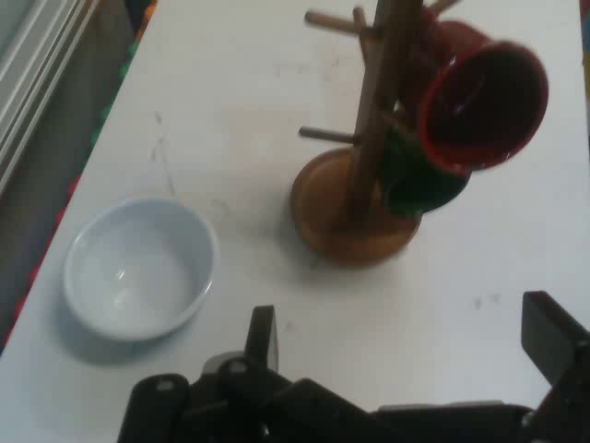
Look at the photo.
The point at (339, 256) is how far from the camera, in inches?
Answer:
23.4in.
How far does the camera sit from the point at (155, 311), in inches?
Answer:
22.4in.
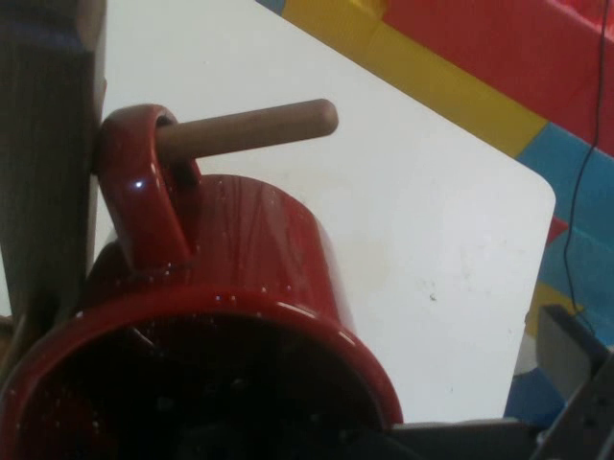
The point at (137, 75) is how far from the camera, in inches?
Answer:
20.9in.
How far does the camera sit from the point at (223, 243), in inches?
Answer:
5.9in.
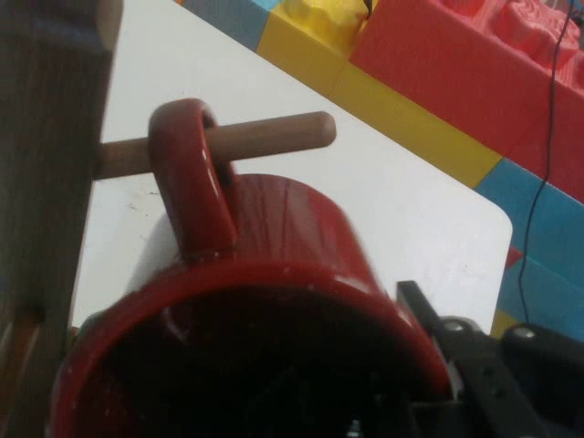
The point at (504, 253) is how far from the camera, in inches?
Answer:
24.0in.
How far does the camera sit from the point at (422, 26), in inches?
Answer:
32.8in.
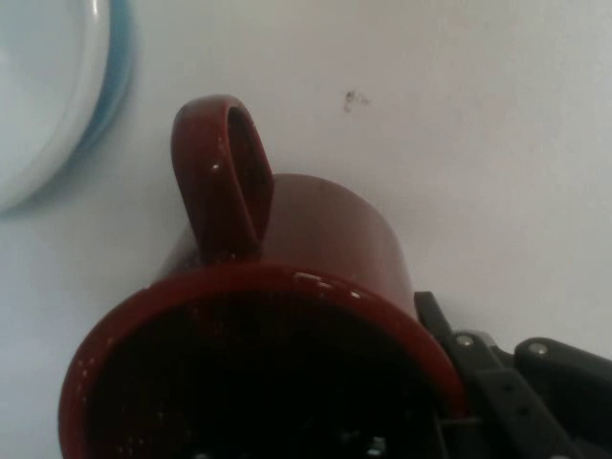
The point at (451, 250) is how far from the camera, in inches?
Answer:
9.7in.
How far does the camera sit from the point at (101, 23), in inches?
Answer:
8.0in.
